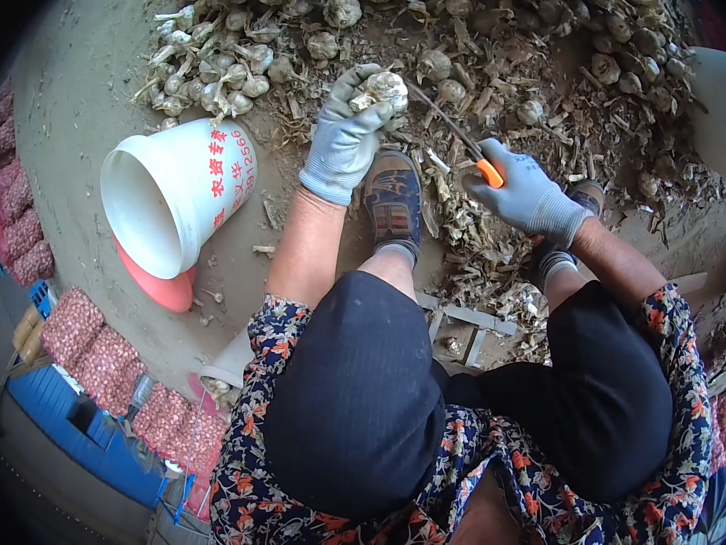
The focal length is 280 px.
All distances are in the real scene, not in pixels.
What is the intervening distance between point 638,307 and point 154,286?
999 mm

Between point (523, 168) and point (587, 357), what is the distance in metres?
0.19

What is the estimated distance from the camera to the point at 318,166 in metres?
0.27

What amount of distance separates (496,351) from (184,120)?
954 millimetres

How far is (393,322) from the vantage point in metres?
0.22

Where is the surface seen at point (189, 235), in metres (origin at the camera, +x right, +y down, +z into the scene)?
(-0.254, -0.055, 0.348)

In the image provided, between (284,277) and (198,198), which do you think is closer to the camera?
(284,277)

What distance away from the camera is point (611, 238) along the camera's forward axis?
0.19 metres

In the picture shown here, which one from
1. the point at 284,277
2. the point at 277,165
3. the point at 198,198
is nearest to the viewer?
the point at 284,277

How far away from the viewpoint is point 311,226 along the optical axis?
295 millimetres

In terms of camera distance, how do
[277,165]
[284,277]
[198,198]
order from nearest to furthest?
[284,277] → [198,198] → [277,165]

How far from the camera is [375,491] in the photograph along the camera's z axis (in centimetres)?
12.4

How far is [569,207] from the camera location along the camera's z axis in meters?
0.21

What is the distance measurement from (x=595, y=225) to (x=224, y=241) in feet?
2.40

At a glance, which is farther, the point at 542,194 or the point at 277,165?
the point at 277,165

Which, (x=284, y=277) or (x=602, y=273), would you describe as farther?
(x=284, y=277)

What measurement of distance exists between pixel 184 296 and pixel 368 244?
1.713 ft

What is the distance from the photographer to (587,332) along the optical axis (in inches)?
7.63

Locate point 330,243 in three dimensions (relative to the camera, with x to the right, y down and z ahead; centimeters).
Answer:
(-3.7, -3.3, 31.6)

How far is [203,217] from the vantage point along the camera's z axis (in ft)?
1.23

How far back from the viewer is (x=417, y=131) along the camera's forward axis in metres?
0.39

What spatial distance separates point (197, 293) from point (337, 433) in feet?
2.89

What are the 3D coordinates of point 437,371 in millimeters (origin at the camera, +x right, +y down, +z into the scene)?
(114, 153, 403)
